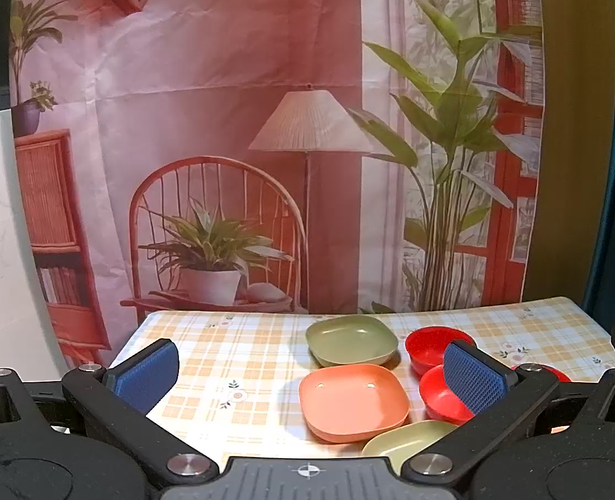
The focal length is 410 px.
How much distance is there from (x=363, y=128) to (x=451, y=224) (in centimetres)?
28.1

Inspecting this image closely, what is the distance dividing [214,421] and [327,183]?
0.512 metres

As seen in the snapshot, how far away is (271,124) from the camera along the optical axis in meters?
0.800

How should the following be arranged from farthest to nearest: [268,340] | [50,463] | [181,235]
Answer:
[181,235] → [268,340] → [50,463]

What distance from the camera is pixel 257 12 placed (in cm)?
71.9

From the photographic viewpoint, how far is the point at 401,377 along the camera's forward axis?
2.090 feet

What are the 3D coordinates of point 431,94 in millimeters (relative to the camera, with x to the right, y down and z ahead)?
(249, -310, 755)

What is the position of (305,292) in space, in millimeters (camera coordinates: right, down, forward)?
(-5, 97, 937)

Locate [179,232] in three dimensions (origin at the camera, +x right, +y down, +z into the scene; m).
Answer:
(-0.288, -0.040, 0.899)

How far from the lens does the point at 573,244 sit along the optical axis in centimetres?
90.0

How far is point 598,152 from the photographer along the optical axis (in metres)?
0.810

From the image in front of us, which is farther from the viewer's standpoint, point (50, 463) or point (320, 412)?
point (320, 412)

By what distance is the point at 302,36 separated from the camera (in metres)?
0.732

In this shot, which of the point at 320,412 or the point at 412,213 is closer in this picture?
the point at 320,412

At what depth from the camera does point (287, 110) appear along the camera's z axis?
78.8cm

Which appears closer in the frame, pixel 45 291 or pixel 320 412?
pixel 320 412

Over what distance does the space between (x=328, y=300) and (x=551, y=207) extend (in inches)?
22.60

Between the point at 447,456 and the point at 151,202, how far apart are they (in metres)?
0.910

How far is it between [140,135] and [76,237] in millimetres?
323

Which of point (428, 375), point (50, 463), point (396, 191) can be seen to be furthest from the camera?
point (396, 191)

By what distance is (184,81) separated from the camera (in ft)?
2.552

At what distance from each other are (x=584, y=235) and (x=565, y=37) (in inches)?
19.71

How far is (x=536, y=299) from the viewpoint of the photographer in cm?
92.1
